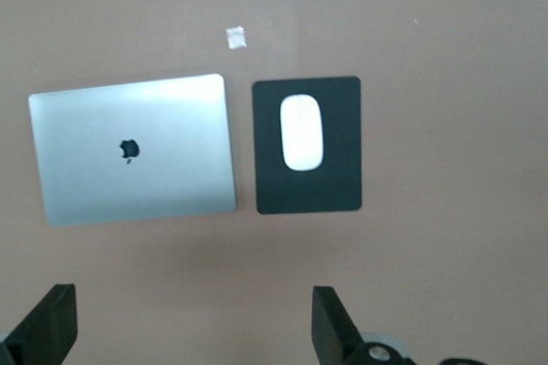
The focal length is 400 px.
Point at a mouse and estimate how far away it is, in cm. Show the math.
Pixel: (301, 121)
Edges: (299, 94), (304, 171)
Apparent size = √((304 - 299)² + (171 - 94)²) = 77 px
True size ≈ 11.8 cm
Depth = focal length × true size / apparent size = 400 × 11.8 / 77 = 61.3 cm
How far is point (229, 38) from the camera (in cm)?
59.9
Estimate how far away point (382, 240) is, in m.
0.623
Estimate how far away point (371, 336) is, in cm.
61.3
